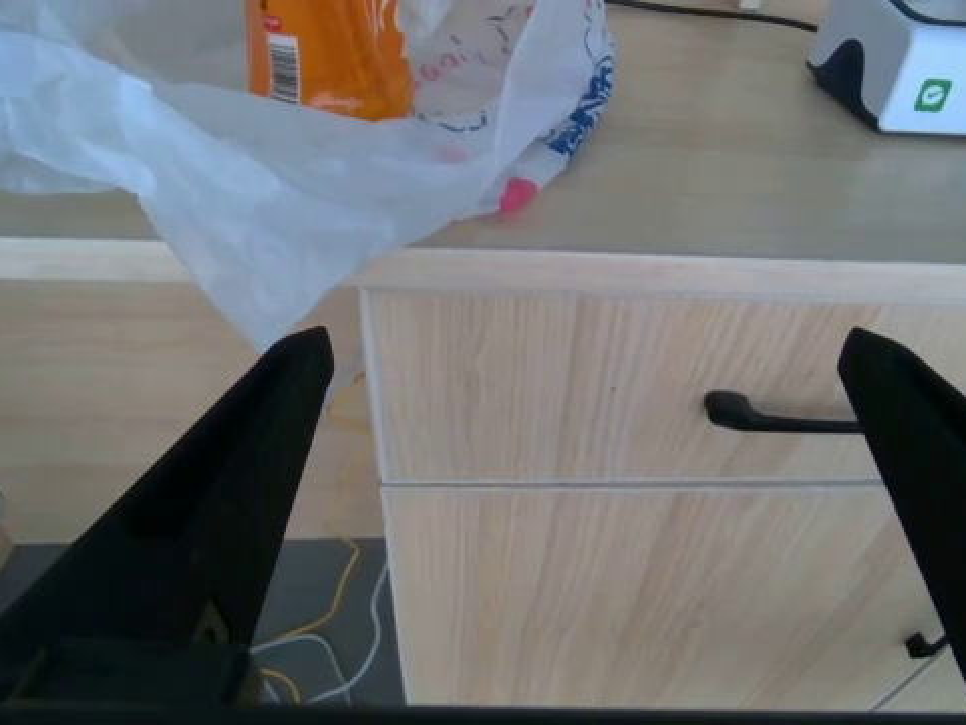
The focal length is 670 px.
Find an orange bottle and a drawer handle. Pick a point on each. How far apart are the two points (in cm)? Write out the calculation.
Orange bottle: pixel (327, 43), depth: about 25.9 cm
Drawer handle: pixel (733, 413), depth: about 32.1 cm
Gap in the image plane: about 23.1 cm
Depth gap = 32.1 - 25.9 = 6.2 cm
Straight-line distance = sqrt(gap in the image plane^2 + depth gap^2) = sqrt(23.1^2 + 6.2^2) = 23.9 cm
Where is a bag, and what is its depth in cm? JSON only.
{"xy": [286, 190], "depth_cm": 19.5}
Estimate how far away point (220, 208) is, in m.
0.189
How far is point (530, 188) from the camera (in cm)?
28.1
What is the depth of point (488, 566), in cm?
41.9
